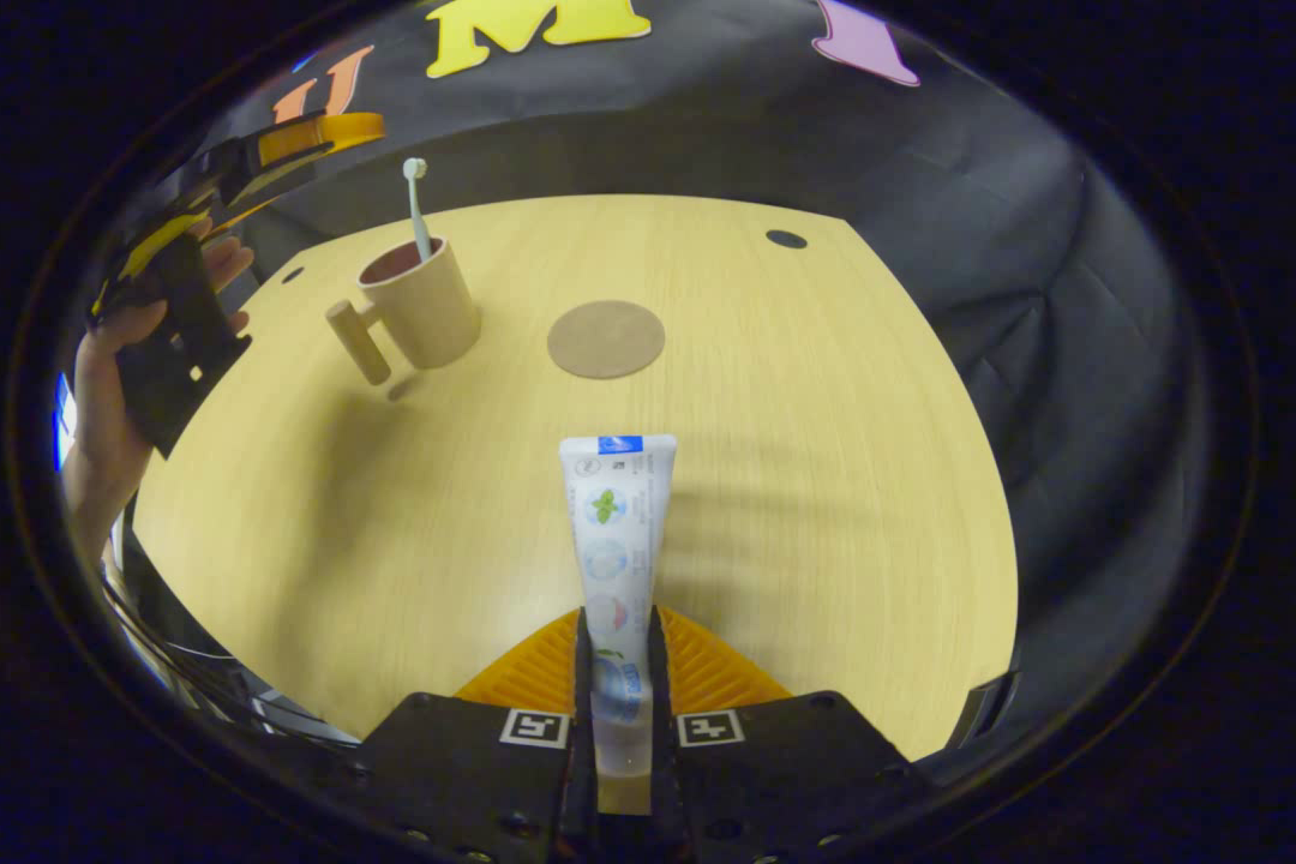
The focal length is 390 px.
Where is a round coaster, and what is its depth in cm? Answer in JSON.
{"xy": [606, 339], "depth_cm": 30.3}
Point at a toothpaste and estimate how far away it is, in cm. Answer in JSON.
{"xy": [616, 527], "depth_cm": 11.9}
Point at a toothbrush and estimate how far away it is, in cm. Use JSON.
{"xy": [421, 235], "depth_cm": 22.9}
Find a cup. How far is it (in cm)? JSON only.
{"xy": [421, 306], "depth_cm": 24.2}
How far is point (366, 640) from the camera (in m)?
0.178
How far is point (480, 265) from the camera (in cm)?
38.1
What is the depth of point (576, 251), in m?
0.385
